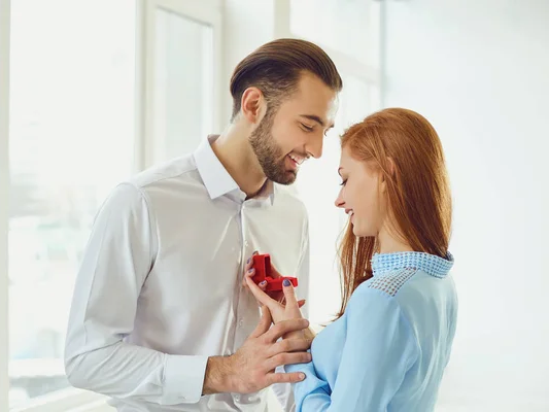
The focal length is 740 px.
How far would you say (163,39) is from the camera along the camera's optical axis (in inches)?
112

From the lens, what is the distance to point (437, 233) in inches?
55.4

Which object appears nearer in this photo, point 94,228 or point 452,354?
point 94,228

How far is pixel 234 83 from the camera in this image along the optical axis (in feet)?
6.00

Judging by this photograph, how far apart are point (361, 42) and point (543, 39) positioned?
1164 millimetres

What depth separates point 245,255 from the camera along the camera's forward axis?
68.3 inches

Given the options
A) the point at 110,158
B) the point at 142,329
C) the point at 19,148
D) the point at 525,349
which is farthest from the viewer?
the point at 525,349

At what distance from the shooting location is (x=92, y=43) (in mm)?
2504

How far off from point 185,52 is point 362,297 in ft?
6.44

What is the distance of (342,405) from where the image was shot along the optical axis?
49.4 inches

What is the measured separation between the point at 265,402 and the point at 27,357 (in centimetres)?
81

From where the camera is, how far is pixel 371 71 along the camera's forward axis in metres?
5.12

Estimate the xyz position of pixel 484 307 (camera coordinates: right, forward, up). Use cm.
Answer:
(138, 490, -67)

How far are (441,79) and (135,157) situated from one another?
299 cm

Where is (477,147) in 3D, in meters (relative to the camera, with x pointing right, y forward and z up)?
(1.34, 4.92, 0.38)

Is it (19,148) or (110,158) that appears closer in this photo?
(19,148)

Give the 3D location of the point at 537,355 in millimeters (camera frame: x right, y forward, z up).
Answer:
(1671, 4749, -953)

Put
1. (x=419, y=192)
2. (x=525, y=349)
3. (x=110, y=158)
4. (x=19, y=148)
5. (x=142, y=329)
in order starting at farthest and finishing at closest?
(x=525, y=349), (x=110, y=158), (x=19, y=148), (x=142, y=329), (x=419, y=192)

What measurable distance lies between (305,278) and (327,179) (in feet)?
7.97

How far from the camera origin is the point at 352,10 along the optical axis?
16.2ft

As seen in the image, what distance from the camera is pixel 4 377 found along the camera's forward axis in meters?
2.06

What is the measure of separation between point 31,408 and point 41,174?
705 mm

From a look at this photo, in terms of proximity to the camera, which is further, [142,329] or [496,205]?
[496,205]
